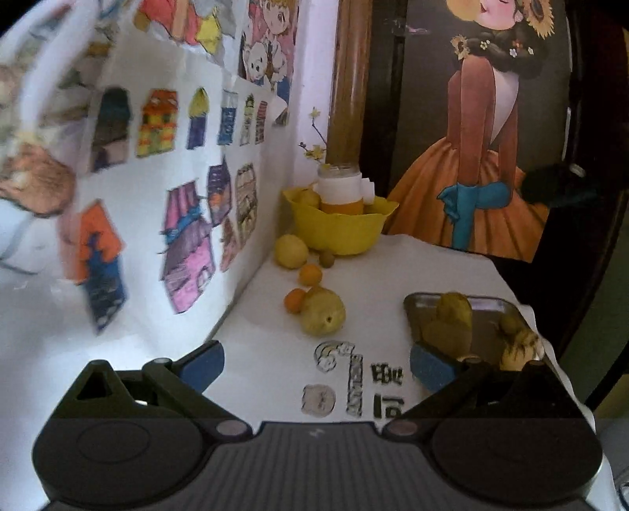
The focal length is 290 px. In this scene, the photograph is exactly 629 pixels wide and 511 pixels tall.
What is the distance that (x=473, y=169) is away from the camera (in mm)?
756

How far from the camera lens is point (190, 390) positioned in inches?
3.04

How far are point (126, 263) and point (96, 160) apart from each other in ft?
0.243

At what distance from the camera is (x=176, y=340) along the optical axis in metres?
0.229

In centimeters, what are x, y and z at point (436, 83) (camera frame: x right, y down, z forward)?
(34.5, -54.2, 65.8)

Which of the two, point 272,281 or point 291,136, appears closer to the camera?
point 272,281

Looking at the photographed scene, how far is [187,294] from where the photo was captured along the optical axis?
24.8 centimetres

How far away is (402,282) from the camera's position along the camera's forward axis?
0.491 meters

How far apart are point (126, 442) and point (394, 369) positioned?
0.303m

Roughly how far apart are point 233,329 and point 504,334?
38.4cm

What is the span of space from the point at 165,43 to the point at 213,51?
0.080 meters

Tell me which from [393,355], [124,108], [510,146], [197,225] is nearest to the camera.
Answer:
[124,108]

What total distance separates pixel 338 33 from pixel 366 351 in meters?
0.627

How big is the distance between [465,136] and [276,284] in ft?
2.332

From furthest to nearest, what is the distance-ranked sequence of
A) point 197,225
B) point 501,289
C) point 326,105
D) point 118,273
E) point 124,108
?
point 326,105 → point 501,289 → point 197,225 → point 118,273 → point 124,108

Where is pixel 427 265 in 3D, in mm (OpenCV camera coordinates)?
(220, -14, 553)

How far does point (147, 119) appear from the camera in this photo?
0.146 metres

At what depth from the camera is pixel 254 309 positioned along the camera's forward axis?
1.254 ft

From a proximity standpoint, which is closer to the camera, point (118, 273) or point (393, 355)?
point (118, 273)

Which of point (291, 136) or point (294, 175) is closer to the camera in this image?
point (291, 136)

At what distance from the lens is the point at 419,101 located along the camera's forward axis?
694 millimetres

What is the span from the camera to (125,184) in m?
0.148

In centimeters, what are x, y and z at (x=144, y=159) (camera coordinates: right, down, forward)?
(-11.4, -7.4, 15.8)
